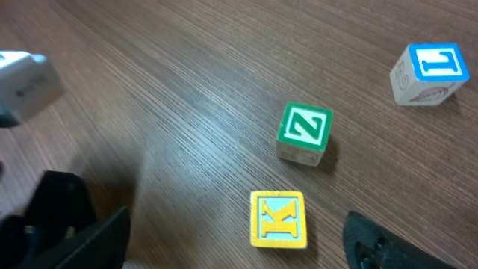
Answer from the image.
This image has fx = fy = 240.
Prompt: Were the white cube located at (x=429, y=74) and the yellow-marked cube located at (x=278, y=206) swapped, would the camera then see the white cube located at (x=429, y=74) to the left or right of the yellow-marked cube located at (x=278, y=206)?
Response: Left

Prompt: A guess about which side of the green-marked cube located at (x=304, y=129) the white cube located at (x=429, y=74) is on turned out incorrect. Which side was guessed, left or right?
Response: Left

